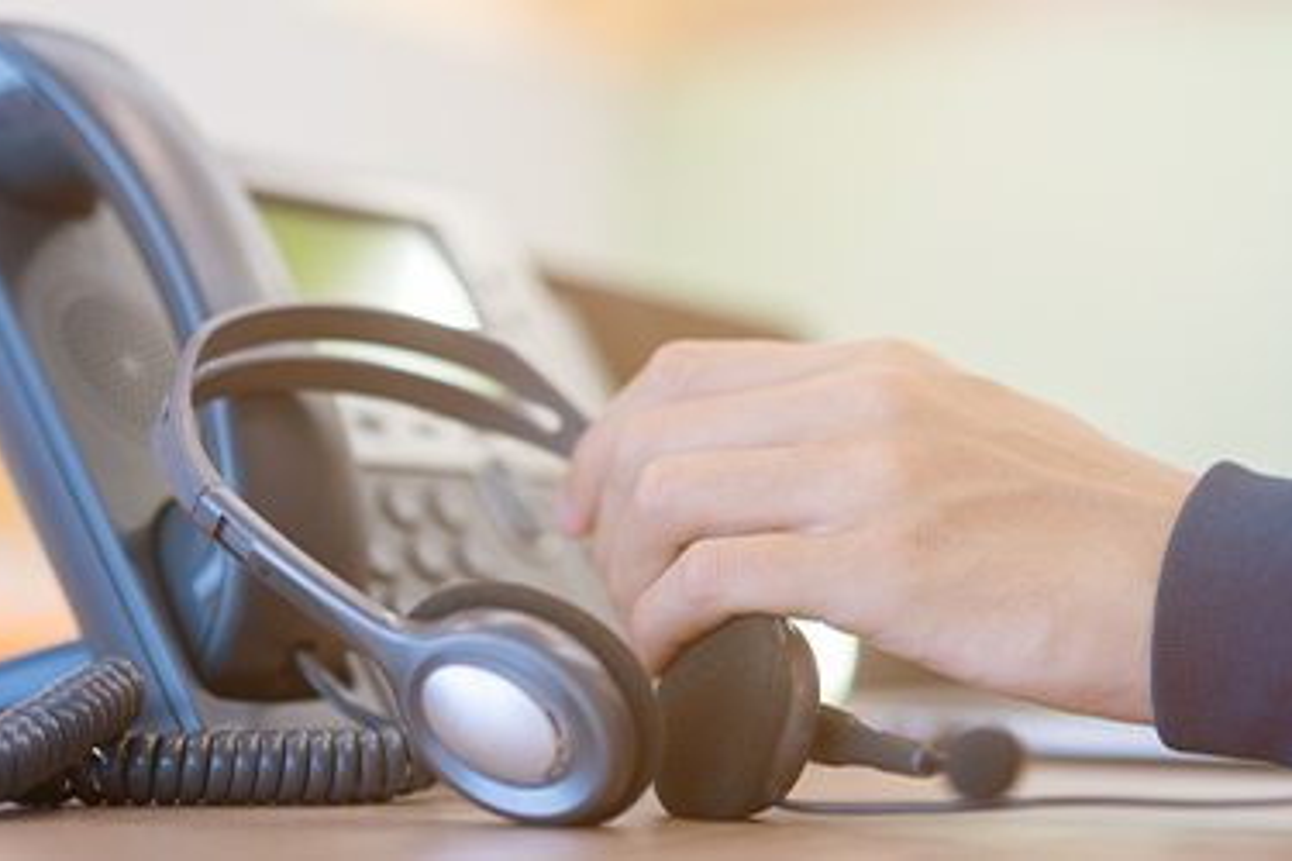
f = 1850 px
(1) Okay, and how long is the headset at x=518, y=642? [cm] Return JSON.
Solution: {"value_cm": 19.1}
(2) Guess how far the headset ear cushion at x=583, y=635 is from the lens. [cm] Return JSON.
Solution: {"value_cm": 36.5}
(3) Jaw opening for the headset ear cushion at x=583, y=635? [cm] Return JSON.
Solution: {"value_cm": 5.0}
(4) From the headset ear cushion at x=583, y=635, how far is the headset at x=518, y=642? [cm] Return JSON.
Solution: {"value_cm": 1.3}
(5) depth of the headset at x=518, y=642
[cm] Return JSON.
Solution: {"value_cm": 36.3}
